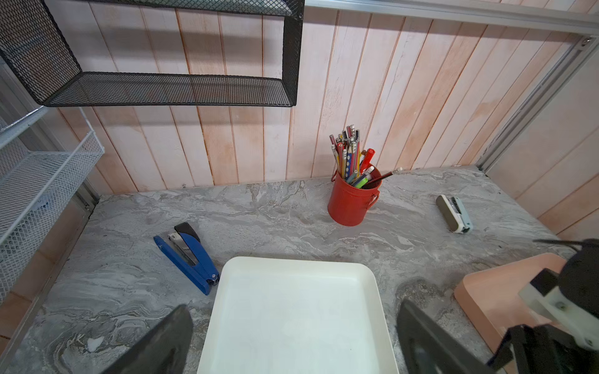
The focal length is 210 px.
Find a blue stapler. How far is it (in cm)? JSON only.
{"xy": [188, 255], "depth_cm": 38.7}
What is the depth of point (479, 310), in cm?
35.5
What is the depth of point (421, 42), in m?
0.445
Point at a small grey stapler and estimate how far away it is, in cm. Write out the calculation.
Location: (450, 205)
Edge pixels: (445, 195), (465, 232)
Size in pixels = sqrt((465 - 445)^2 + (232 - 195)^2) = 42 px
Real size ≈ 9.7 cm
Distance from the camera = focal length * real size / size in pixels = 210 * 9.7 / 42 = 48.5 cm
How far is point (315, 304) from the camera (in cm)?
36.3
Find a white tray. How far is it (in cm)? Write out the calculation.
Location: (298, 317)
Edge pixels: (211, 315), (383, 315)
Size in pixels = 383 - 211 = 172 px
Real size ≈ 27.0 cm
Distance from the camera = focal length * real size / size in pixels = 210 * 27.0 / 172 = 33.0 cm
